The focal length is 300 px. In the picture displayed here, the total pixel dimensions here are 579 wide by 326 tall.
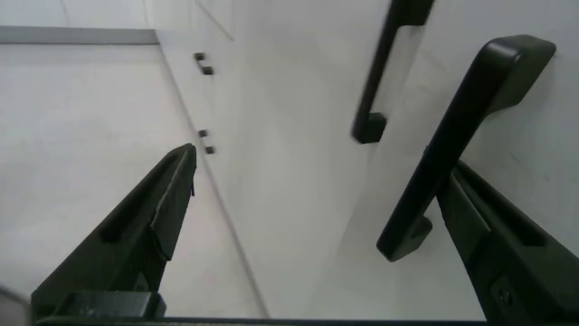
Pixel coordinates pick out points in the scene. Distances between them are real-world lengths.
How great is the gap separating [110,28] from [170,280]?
1498 mm

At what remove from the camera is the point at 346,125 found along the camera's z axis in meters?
0.250

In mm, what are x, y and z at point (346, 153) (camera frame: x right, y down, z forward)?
(51, -7, 257)

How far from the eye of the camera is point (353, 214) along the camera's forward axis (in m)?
0.260

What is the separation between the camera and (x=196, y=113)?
920 millimetres

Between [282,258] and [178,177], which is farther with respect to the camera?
[282,258]

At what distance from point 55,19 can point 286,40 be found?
1.755 metres

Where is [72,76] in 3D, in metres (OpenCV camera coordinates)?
(-1.031, -0.408, 1.416)

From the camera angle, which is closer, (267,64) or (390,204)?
(390,204)

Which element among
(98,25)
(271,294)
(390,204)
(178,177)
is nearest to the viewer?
(178,177)

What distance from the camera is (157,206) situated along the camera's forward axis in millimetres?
89

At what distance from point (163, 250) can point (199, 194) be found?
0.879 meters

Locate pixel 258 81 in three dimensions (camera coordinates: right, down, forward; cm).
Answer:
(-4.0, -11.1, 41.6)

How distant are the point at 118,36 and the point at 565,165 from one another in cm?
196.6

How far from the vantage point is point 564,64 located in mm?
118

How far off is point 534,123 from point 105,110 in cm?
140.9

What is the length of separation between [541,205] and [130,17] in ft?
6.239

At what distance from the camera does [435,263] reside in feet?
0.625

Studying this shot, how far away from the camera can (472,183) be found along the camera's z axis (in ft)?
0.322

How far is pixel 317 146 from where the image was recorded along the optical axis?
0.974 feet

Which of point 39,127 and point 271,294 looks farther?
point 39,127

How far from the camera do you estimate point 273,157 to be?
403 mm

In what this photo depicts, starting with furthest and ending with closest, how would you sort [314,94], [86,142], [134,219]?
1. [86,142]
2. [314,94]
3. [134,219]
